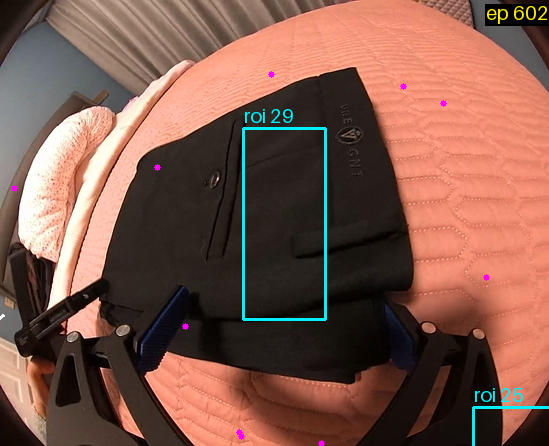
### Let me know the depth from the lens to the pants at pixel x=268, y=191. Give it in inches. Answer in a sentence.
The camera sees the pants at pixel x=268, y=191 at a depth of 5.1 inches.

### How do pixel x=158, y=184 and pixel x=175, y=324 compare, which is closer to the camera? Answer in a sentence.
In the comparison between pixel x=158, y=184 and pixel x=175, y=324, the closer to the camera is pixel x=175, y=324.

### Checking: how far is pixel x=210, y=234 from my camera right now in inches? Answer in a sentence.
Measured from the camera, pixel x=210, y=234 is 5.5 inches away.

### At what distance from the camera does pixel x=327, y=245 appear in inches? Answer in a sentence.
By my estimate, pixel x=327, y=245 is 3.7 inches from the camera.

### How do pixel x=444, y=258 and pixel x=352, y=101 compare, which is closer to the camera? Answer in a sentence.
In the comparison between pixel x=444, y=258 and pixel x=352, y=101, the closer to the camera is pixel x=444, y=258.

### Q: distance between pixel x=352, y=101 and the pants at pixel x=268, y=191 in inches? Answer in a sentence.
The distance separating pixel x=352, y=101 and the pants at pixel x=268, y=191 is roughly 3.5 inches.

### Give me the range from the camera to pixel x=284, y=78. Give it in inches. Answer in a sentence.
From the lens, pixel x=284, y=78 is about 8.9 inches away.

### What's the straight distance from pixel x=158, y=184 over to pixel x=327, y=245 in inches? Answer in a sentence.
The estimated distance from pixel x=327, y=245 to pixel x=158, y=184 is 8.1 inches.

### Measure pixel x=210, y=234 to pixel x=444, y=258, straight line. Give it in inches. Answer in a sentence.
A string stretched from pixel x=210, y=234 to pixel x=444, y=258 would measure 5.6 inches.

